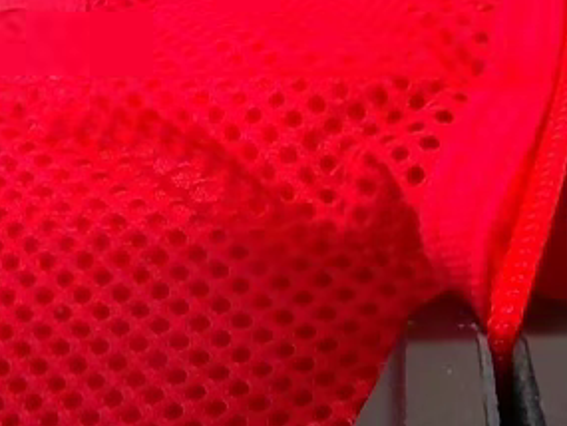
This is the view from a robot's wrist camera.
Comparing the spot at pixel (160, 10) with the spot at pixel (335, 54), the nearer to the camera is the spot at pixel (335, 54).
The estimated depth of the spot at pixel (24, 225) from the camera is 4.7 inches.
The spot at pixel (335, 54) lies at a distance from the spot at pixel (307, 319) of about 1.6 inches.
